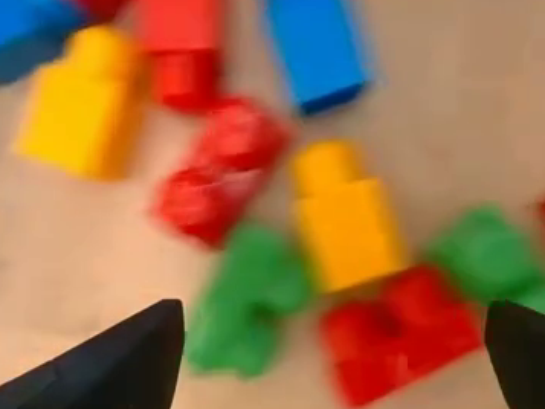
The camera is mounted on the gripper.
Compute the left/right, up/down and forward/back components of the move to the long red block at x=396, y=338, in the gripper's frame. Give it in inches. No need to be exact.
1 inch to the right; 2 inches down; 3 inches forward
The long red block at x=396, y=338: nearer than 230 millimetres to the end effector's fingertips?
yes
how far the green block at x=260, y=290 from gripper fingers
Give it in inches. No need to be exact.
approximately 3 inches
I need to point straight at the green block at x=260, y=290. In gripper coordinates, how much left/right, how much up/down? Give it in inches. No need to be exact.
1 inch left; 1 inch down
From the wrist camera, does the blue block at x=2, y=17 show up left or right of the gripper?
left
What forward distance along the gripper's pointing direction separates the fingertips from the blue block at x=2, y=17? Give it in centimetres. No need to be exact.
approximately 11 centimetres
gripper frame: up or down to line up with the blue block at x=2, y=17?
up
